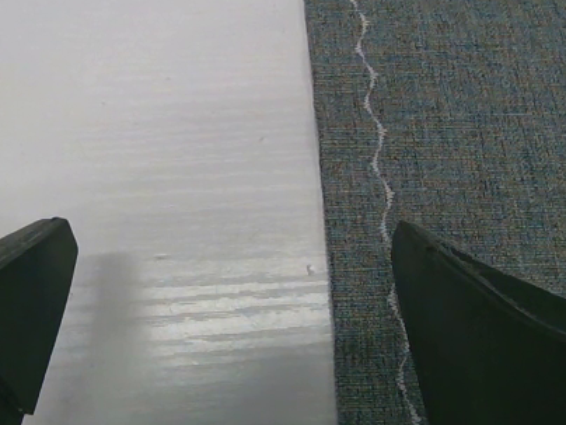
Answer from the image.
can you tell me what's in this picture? a close view of a shiny white surface next to blue-grey woven fabric with a pale wavy line on it, with dark gripper fingers at both sides.
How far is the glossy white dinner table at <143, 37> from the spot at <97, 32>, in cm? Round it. 2
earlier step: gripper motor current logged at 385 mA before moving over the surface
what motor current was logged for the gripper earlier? the gripper motor current was logged at 385 mA.
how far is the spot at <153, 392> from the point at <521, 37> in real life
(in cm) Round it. 18
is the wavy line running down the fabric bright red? no, the wavy line is a pale whitish colour.
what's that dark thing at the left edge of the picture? a gripper finger
